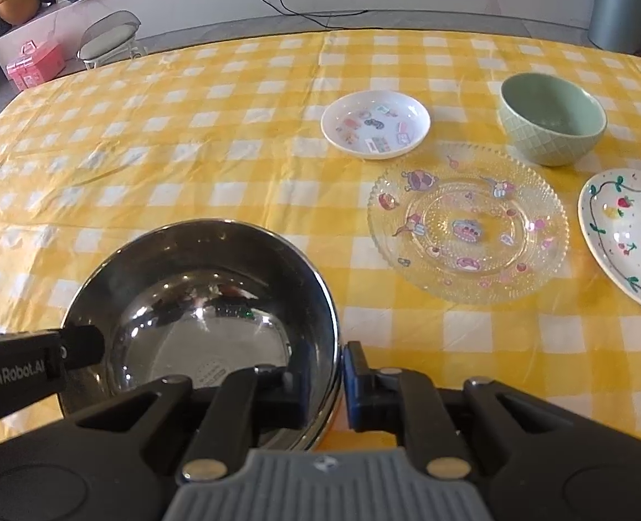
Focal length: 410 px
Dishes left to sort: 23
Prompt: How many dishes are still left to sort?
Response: 23 dishes

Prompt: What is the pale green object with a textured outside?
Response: It is a bowl.

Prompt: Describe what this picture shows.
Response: A robot gripper reaches over a table with a yellow and white checked cloth, holding several bowls and plates.

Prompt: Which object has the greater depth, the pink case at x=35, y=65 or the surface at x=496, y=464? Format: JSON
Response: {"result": "pink case at x=35, y=65"}

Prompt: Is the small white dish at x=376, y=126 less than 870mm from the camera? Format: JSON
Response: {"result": true}

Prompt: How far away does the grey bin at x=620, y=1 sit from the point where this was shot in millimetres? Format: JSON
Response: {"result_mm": 1015}

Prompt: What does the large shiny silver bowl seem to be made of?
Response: Stainless steel

